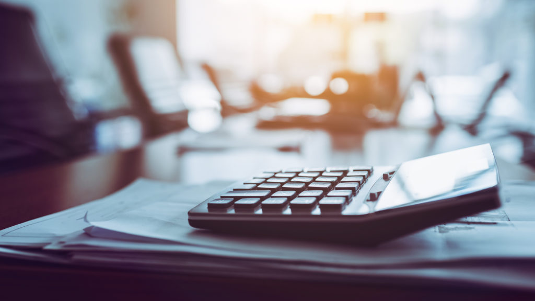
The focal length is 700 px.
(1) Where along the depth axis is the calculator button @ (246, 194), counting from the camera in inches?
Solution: 12.8 inches
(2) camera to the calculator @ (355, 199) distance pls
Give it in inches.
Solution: 12.2 inches
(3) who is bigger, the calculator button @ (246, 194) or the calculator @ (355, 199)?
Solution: the calculator
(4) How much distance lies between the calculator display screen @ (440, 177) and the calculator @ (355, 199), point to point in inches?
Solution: 1.6 inches
